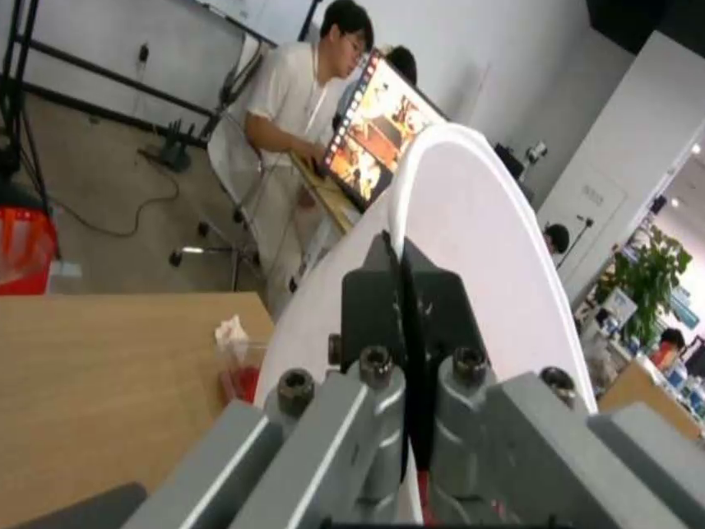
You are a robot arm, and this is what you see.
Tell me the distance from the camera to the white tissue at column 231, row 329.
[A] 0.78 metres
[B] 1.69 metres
A
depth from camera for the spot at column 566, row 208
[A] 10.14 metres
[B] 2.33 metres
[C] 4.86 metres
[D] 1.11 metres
C
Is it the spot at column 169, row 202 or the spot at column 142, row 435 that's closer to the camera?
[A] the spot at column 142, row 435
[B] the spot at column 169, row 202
A
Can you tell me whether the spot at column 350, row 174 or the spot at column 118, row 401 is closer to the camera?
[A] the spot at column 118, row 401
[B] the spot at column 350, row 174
A
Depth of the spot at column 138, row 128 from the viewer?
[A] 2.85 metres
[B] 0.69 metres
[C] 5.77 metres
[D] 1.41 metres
A
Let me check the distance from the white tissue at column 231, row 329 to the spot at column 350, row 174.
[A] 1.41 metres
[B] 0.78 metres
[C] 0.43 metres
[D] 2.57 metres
B
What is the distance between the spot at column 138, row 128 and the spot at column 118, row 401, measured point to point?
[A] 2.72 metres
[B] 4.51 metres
A
